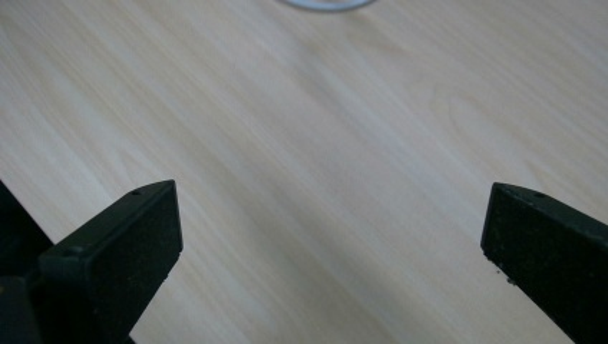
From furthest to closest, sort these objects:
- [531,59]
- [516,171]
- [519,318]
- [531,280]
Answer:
[531,59] > [516,171] > [519,318] > [531,280]

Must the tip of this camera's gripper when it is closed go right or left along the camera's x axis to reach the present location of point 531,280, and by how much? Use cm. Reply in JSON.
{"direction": "right", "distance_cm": 4.6}

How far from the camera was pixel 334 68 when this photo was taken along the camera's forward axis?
225 millimetres

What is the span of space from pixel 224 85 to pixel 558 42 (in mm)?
256

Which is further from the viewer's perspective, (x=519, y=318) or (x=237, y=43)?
(x=237, y=43)

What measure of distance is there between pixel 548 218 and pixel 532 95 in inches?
8.07

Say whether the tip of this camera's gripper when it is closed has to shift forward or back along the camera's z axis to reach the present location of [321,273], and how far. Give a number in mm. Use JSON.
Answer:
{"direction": "forward", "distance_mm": 78}

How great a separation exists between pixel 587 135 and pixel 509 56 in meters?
0.078

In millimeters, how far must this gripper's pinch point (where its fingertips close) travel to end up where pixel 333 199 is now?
91

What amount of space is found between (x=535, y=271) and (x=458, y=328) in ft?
0.455

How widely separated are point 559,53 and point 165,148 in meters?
0.299

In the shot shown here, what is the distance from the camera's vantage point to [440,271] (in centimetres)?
19.4

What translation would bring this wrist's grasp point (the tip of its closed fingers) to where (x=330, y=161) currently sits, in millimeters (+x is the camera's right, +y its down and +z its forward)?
(9, -13, 96)

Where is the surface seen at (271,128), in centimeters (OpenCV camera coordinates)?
(-2.2, -2.9, 21.2)

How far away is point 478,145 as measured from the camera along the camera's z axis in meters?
0.216

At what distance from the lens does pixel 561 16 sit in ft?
0.804

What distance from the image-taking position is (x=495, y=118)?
8.73 inches

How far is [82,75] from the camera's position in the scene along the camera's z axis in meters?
0.217

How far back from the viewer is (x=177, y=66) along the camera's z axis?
0.722ft

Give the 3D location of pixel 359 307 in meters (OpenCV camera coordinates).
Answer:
(0.033, 0.082, 0.187)

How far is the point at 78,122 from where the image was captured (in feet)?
0.682

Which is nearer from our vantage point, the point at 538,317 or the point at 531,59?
the point at 538,317

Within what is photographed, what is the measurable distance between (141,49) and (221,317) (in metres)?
0.191

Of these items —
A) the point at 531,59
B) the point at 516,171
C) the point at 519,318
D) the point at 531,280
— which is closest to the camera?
the point at 531,280

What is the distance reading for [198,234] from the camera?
0.193m

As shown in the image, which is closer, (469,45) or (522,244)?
(522,244)

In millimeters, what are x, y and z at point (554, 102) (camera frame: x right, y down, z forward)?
(184, -51, 227)
